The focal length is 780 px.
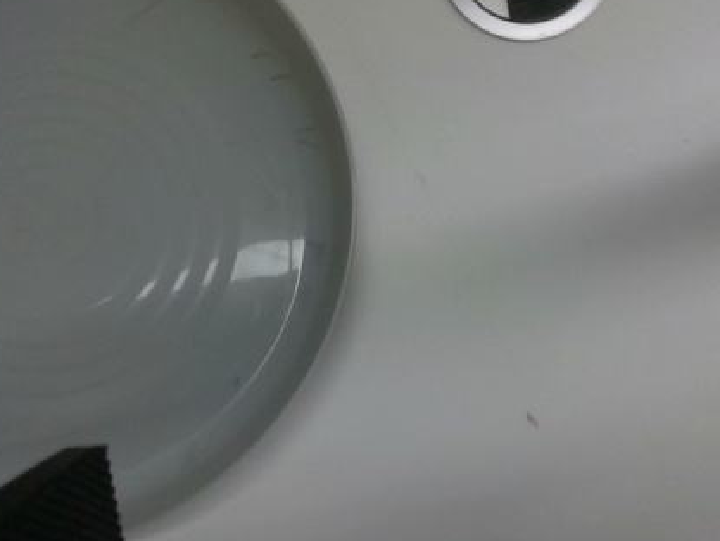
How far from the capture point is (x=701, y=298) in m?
0.234

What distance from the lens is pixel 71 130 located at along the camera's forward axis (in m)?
0.245

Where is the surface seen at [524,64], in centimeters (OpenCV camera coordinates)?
(5.1, -6.4, 24.3)

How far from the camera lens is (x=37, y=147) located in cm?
24.5

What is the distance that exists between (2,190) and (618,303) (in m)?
0.189

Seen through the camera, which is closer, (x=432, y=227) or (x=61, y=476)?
(x=61, y=476)

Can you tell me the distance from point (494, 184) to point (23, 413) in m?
0.156

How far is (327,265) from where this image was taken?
23.1 centimetres

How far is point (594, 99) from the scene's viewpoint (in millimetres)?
241

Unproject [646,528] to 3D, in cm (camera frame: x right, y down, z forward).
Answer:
(8.6, 7.7, 22.8)

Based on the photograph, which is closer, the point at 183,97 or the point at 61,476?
the point at 61,476

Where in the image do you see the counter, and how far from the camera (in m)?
(606, 287), 0.235 m

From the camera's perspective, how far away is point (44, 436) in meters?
0.236

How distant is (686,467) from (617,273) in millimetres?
62

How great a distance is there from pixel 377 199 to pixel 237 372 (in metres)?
0.067

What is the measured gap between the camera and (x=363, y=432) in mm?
233

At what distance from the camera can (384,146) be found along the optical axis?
242mm
